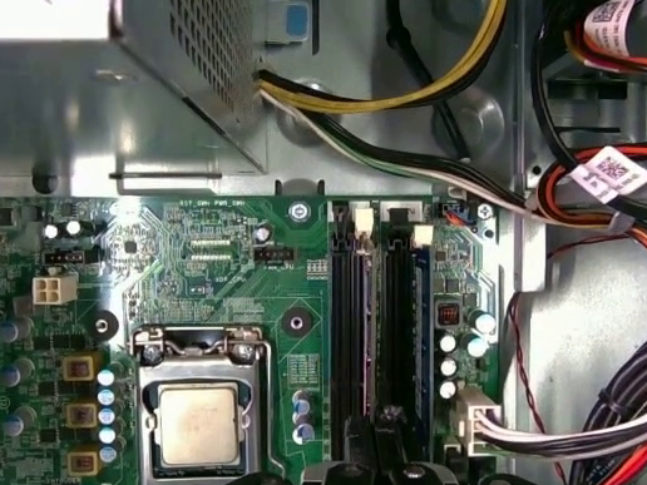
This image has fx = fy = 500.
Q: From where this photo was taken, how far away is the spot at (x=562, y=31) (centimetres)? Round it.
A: Measured from the camera, the spot at (x=562, y=31) is 16 cm away.
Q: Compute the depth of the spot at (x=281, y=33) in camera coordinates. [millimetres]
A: The distance from the camera to the spot at (x=281, y=33) is 203 mm.
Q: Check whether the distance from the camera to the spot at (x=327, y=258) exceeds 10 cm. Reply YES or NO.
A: YES
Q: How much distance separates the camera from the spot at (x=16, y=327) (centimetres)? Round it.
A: The spot at (x=16, y=327) lies at roughly 19 cm from the camera.
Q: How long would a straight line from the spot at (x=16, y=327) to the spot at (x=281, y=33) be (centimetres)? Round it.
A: Between the spot at (x=16, y=327) and the spot at (x=281, y=33), the distance is 16 cm.
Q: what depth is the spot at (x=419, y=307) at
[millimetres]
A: The distance from the camera to the spot at (x=419, y=307) is 182 mm.
